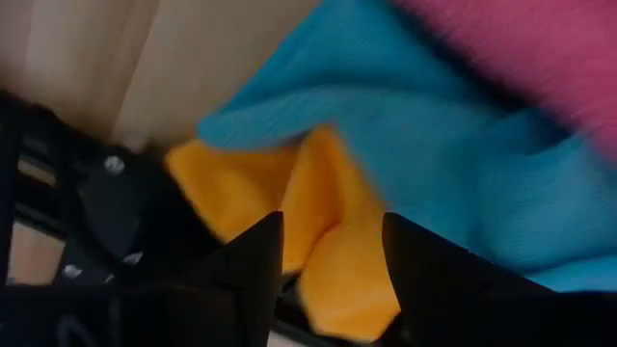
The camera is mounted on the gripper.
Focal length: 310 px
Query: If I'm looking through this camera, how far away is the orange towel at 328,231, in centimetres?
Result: 13.3 centimetres
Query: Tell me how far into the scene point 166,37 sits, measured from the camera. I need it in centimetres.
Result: 13.5 centimetres
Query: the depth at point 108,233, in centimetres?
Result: 16.6 centimetres
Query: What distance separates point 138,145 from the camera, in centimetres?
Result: 16.7 centimetres
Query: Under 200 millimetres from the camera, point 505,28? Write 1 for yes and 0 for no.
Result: 1
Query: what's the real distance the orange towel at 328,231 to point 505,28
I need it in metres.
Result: 0.094 metres
